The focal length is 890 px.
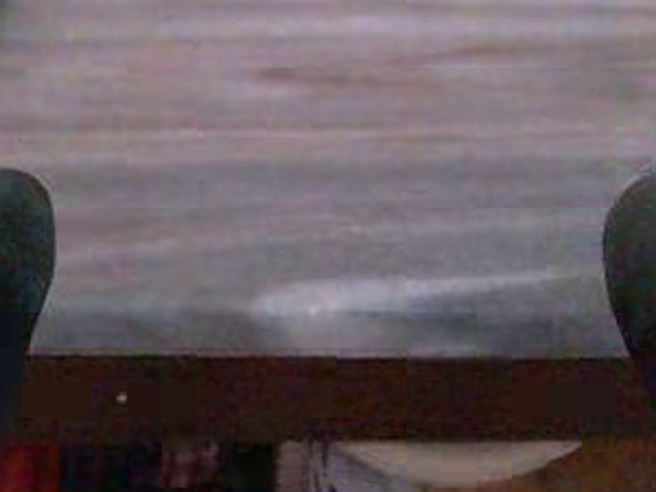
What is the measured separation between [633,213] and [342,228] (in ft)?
0.458

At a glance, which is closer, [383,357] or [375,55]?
[383,357]

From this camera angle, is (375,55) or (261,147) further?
(375,55)

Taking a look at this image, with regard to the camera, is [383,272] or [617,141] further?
[617,141]

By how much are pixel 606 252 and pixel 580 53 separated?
0.271m

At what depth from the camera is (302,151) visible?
26.6 cm

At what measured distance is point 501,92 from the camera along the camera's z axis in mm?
316

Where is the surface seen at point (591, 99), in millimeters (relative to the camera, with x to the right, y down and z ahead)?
(94, -52, 321)

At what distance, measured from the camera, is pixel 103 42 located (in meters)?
0.310

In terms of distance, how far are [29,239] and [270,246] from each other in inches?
5.27

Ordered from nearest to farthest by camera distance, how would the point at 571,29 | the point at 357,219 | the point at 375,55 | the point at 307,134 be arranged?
1. the point at 357,219
2. the point at 307,134
3. the point at 375,55
4. the point at 571,29

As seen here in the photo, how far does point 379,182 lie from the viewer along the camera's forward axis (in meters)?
0.258

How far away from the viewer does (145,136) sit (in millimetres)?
262

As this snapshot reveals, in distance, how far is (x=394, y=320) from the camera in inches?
8.60

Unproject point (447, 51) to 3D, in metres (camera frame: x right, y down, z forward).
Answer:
(0.046, -0.075, 0.340)

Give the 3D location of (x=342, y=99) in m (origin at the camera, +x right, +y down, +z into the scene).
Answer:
(0.005, -0.049, 0.296)

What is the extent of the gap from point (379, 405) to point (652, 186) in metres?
0.142

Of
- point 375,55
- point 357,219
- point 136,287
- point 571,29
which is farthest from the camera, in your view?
point 571,29

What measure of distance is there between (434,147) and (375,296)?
0.249 ft

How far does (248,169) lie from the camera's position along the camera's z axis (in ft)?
0.834

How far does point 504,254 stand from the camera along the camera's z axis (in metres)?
0.237

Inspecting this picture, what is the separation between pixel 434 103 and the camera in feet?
0.995

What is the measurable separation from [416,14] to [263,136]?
130 millimetres
